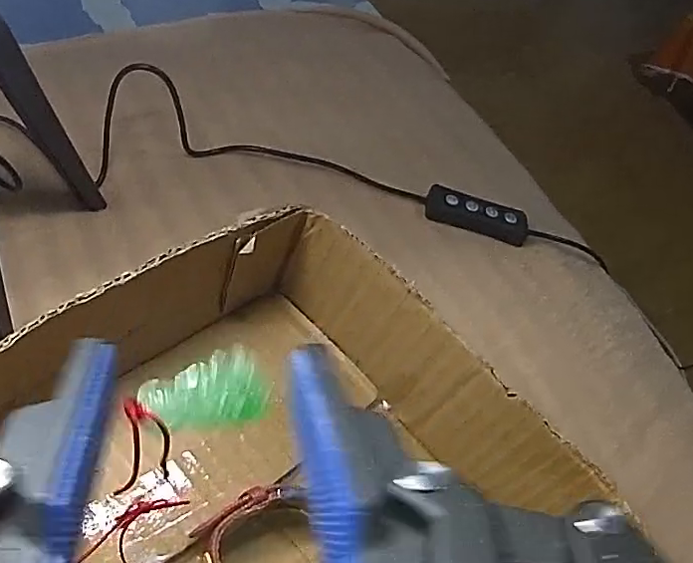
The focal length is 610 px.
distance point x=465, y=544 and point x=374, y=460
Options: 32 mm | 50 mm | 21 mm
21 mm

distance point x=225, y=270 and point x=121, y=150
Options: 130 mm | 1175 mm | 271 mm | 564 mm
130 mm

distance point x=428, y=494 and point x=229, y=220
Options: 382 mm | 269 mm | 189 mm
269 mm

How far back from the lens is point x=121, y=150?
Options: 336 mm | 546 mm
336 mm

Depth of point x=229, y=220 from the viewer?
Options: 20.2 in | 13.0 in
13.0 in

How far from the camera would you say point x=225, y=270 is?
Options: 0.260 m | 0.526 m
0.260 m

